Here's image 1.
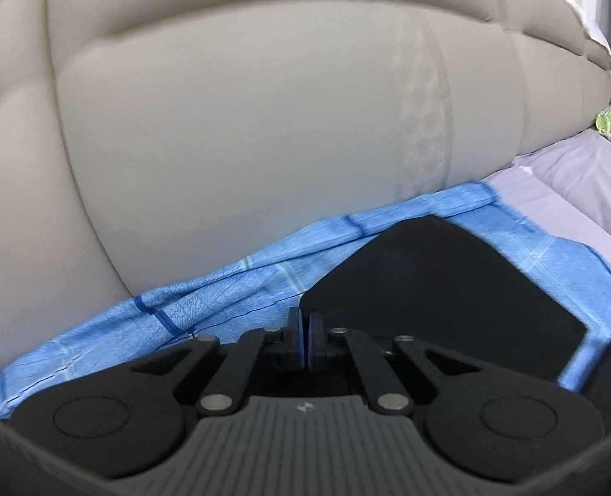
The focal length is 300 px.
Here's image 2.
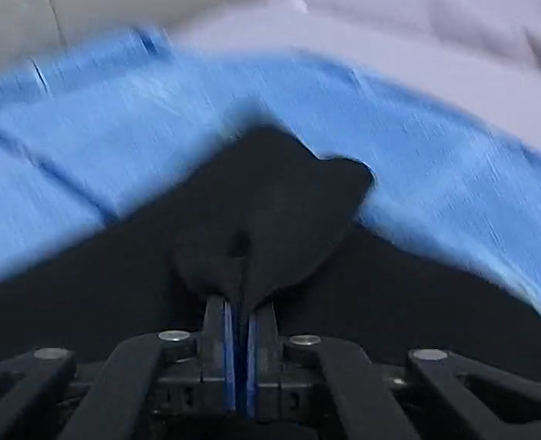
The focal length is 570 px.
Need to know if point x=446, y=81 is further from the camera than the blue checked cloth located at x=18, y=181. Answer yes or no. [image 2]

yes

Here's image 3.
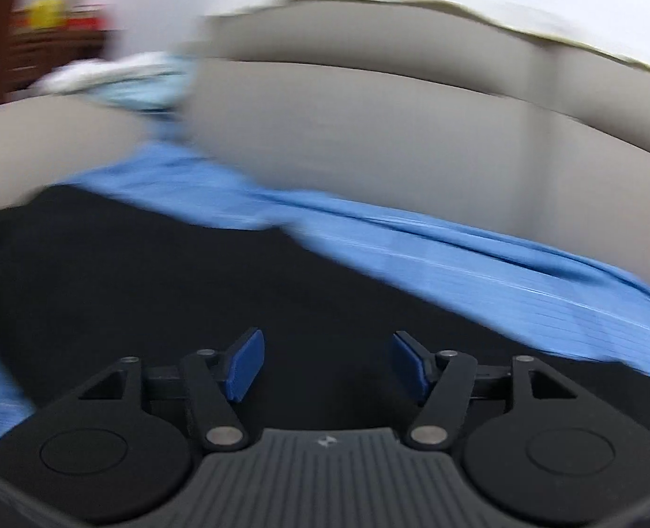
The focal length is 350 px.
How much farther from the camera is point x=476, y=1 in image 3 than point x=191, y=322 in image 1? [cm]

19.8 cm

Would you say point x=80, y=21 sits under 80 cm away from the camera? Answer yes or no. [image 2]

yes

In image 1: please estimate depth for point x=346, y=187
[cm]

roughly 28.9 cm

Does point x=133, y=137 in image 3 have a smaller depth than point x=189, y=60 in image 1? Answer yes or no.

no

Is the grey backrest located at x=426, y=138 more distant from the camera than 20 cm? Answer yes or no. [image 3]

yes

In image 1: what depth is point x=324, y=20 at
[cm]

roughly 22.7 cm

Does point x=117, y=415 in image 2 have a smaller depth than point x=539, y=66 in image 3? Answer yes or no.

yes

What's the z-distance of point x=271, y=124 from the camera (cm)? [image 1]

roughly 24.4 cm

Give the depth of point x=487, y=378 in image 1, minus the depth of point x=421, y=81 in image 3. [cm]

-42.7 cm

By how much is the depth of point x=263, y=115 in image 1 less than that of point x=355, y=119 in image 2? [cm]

11.3 cm

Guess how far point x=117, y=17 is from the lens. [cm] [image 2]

roughly 50.7 cm

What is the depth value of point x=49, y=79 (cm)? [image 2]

roughly 43.7 cm

